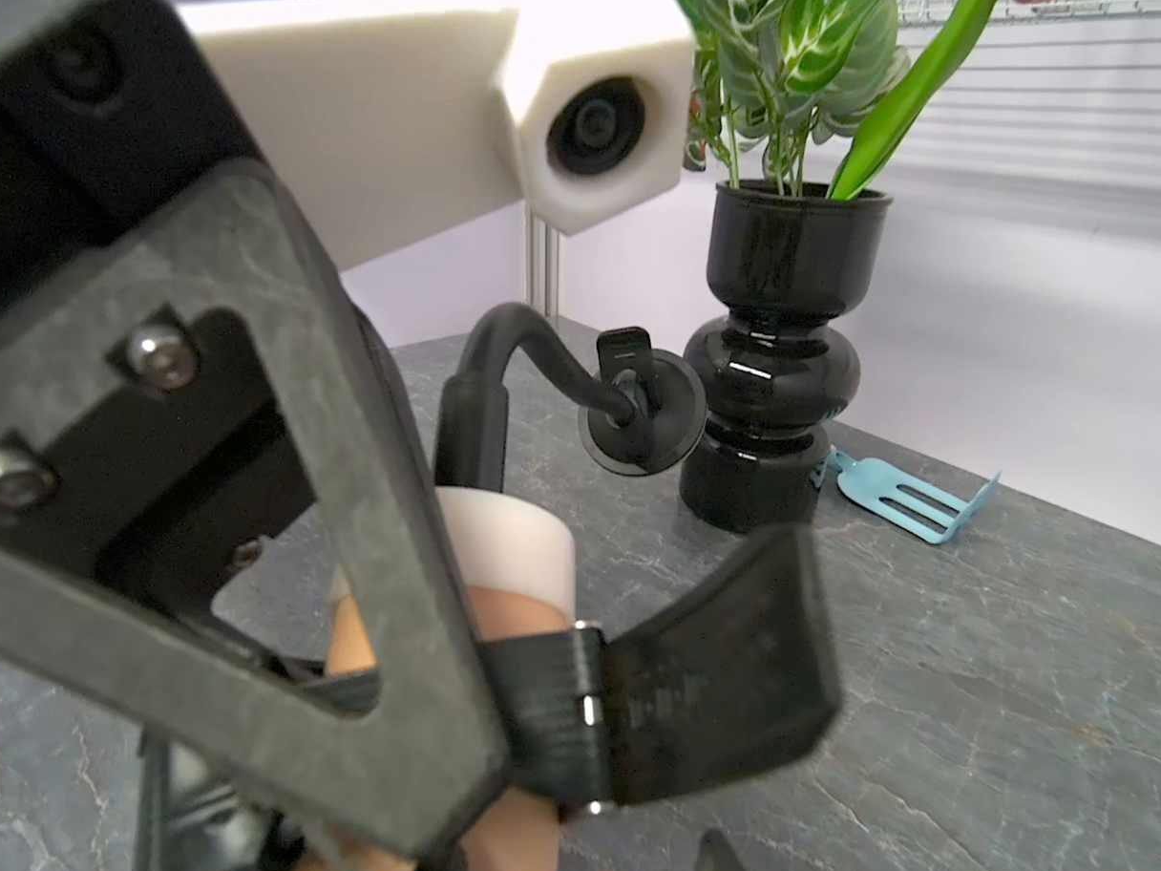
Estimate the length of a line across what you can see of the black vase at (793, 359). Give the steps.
Actual span ≈ 10.1 cm
Edges: (689, 341), (859, 371)
Span in the image = sqrt((859 - 689)^2 + (371 - 341)^2) = 173 px
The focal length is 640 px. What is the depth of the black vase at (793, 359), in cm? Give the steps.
Depth = focal length * actual span / span in the image = 640 * 10.1 / 173 = 37.4 cm
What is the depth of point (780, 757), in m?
0.063
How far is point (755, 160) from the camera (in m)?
0.365
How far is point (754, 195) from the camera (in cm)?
33.4
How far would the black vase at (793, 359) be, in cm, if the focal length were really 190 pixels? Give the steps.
Depth = focal length * actual span / span in the image = 190 * 10.1 / 173 = 11.1 cm
